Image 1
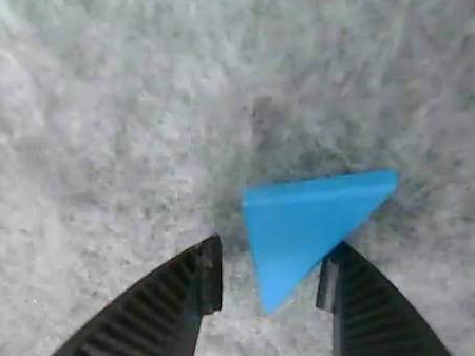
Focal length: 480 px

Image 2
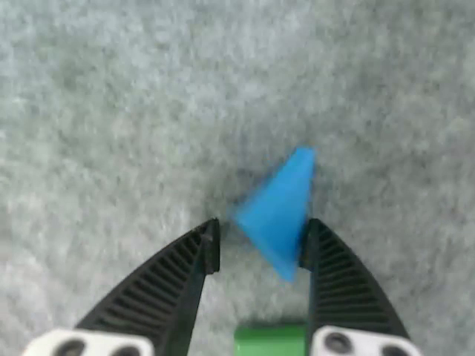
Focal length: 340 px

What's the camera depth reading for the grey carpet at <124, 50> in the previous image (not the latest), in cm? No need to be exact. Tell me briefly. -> Maybe 10 centimetres.
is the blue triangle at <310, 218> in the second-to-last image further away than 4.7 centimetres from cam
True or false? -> True
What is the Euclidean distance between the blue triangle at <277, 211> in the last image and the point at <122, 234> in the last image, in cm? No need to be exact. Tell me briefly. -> Looks like 6 centimetres.
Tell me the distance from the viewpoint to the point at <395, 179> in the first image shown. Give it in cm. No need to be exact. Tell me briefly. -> About 10 centimetres from the camera.
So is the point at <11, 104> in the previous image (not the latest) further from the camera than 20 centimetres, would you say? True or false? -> False
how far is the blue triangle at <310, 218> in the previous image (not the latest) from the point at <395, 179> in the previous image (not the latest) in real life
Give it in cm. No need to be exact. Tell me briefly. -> Roughly 2 centimetres in a straight line.
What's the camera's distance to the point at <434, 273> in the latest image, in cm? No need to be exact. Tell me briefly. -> Depth: 12 centimetres.
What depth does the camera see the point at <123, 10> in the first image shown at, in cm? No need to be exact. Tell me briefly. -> Approximately 10 centimetres.
